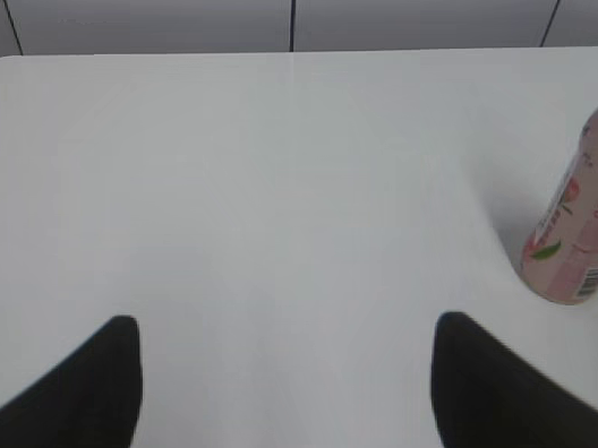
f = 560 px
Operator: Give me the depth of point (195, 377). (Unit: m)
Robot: roughly 0.397m
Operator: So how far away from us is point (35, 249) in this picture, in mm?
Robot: roughly 472mm
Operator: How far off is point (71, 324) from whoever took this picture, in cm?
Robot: roughly 42.3cm
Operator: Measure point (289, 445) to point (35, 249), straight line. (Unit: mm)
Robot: roughly 269mm
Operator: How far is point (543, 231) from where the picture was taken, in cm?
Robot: roughly 44.0cm
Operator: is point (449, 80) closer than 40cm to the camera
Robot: no
